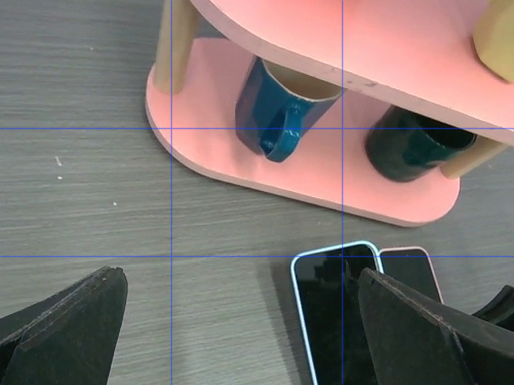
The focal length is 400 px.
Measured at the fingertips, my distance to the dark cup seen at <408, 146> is 329 mm.
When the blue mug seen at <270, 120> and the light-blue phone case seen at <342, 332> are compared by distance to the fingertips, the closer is the blue mug.
